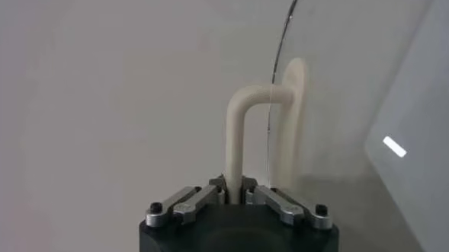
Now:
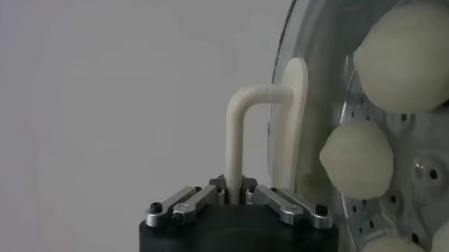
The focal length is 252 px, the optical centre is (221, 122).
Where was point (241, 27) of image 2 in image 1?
out of view
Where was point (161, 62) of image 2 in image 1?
out of view
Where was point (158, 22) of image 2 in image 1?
out of view
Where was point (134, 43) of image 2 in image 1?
out of view
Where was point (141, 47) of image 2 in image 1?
out of view
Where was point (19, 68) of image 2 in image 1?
out of view
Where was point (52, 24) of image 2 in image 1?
out of view
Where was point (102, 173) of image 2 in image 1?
out of view
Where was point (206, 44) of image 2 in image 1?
out of view
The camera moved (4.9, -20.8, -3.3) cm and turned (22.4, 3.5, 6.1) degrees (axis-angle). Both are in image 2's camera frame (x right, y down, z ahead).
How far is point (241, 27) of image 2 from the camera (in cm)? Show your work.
In image 1: out of view, so can't triangulate
Depth by eye ≈ 48.2 cm
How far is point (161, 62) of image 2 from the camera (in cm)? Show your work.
In image 1: out of view, so can't triangulate
Depth by eye ≈ 49.0 cm
